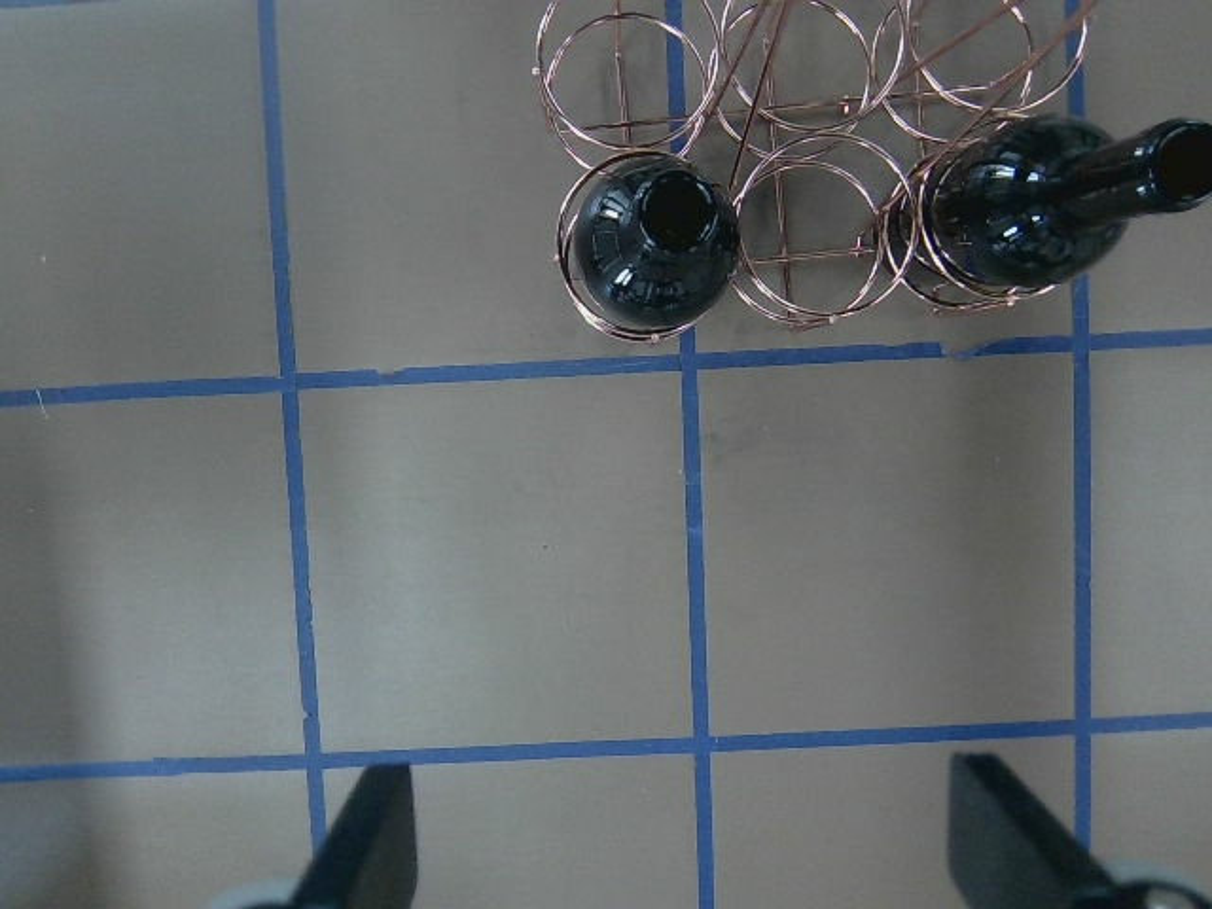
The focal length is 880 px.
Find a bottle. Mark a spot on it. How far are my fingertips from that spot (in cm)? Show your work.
Where the fingertips would meet: at (676, 777), depth: about 16.0 cm
Bottle: at (654, 237), depth: about 27.7 cm
Ahead = object depth - fingertip depth = 27.7 - 16.0 = 11.7 cm
Right of the fingertips: about 0.1 cm
Down from the fingertips: about -12.7 cm
Total distance = sqrt(ahead^2 + right^2 + down^2) = sqrt(11.7^2 + 0.1^2 + (-12.7)^2) = 17.3 cm
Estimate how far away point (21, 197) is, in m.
0.527
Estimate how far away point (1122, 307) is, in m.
0.527
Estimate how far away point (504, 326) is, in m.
0.531
